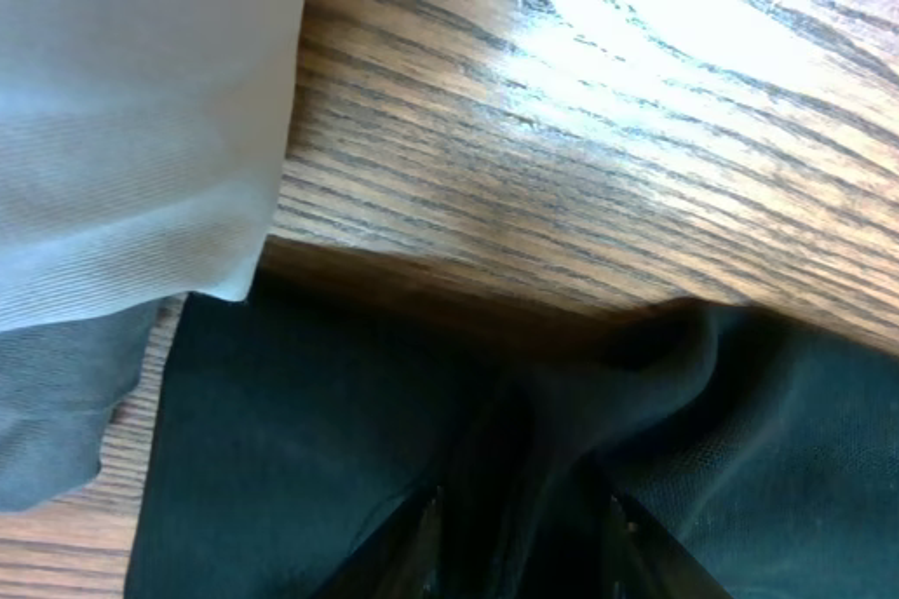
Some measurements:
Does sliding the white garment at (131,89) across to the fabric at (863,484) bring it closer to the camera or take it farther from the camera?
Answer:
farther
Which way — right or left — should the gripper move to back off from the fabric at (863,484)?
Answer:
left
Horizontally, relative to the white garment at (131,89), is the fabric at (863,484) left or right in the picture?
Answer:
right
